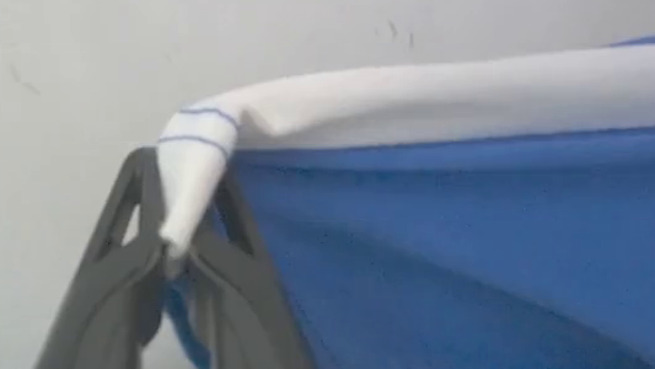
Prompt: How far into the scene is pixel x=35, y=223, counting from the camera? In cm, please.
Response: It's 41.7 cm away.

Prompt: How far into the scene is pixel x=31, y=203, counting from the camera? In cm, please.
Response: It's 40.8 cm away.

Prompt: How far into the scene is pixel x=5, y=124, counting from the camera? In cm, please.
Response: It's 36.9 cm away.

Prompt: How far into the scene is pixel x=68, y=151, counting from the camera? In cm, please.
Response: It's 39.7 cm away.

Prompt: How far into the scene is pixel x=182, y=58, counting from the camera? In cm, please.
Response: It's 39.2 cm away.

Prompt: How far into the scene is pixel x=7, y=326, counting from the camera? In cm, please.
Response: It's 45.6 cm away.

